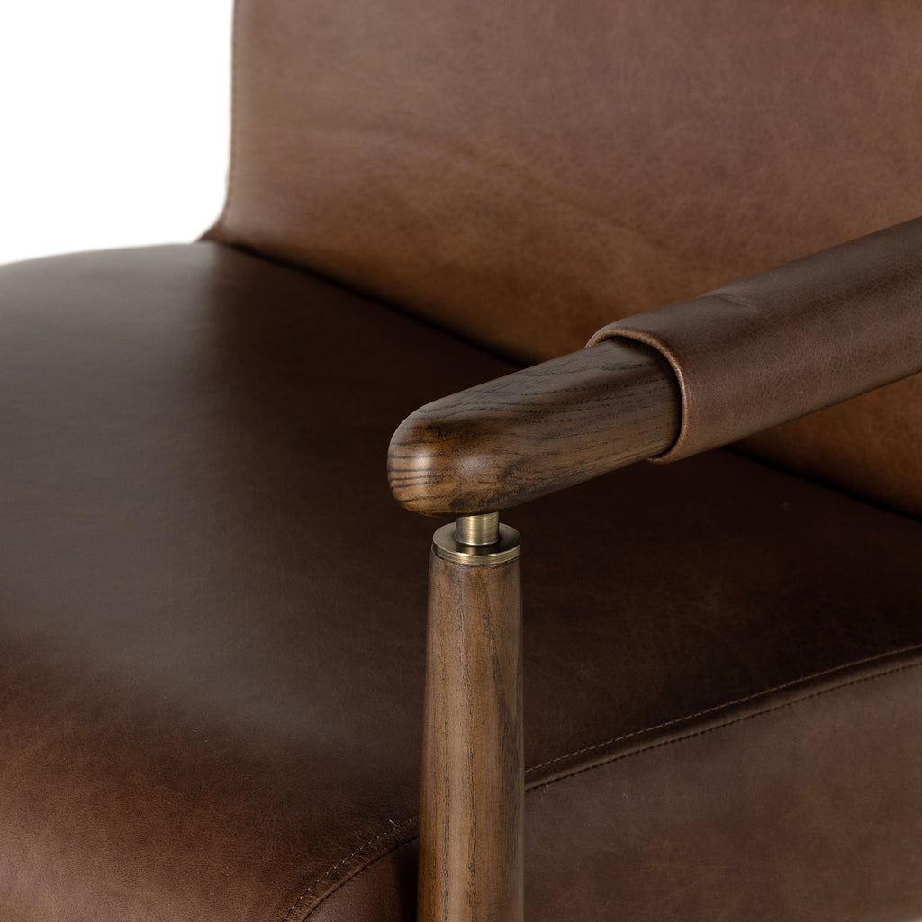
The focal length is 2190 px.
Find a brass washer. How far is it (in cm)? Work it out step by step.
Location: (475, 550)
Edge pixels: (432, 546), (520, 548)
Apparent size = √((520 − 432)² + (548 − 546)²) = 88 px
Actual size ≈ 3.2 cm
Depth = focal length × actual size ÷ apparent size = 2190 × 3.2 ÷ 88 = 79.6 cm
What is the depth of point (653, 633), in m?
0.98
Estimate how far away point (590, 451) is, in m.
0.79
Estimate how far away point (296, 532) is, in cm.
104.9
